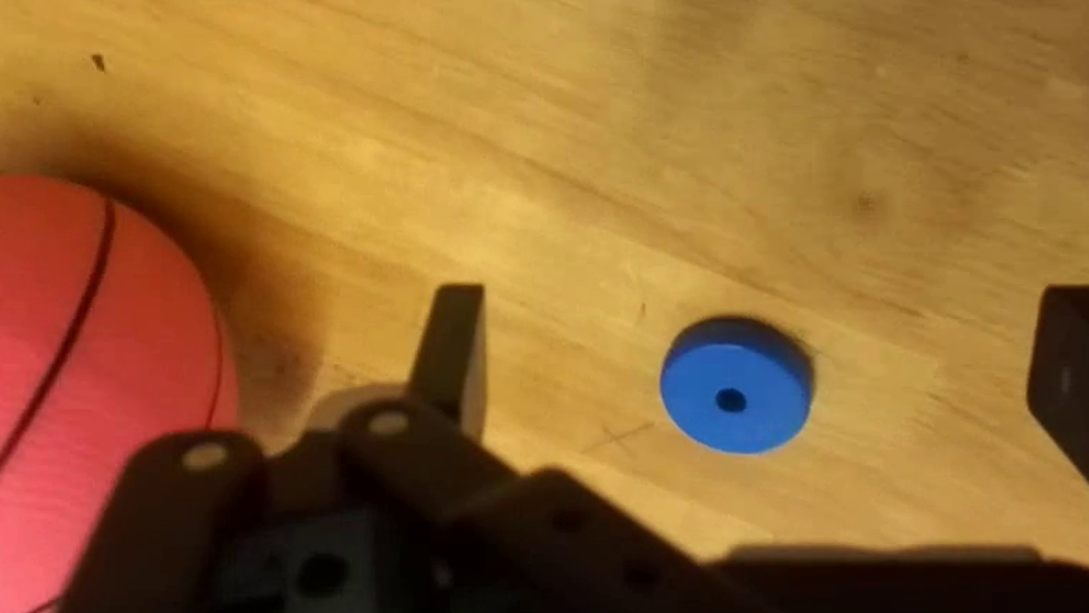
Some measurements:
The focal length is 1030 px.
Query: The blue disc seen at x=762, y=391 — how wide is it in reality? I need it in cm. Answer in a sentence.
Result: The blue disc seen at x=762, y=391 is roughly 3.8 centimeters across.
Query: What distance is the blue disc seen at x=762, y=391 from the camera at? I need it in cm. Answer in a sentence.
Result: The image puts the blue disc seen at x=762, y=391 at a depth of 26.0 centimeters.
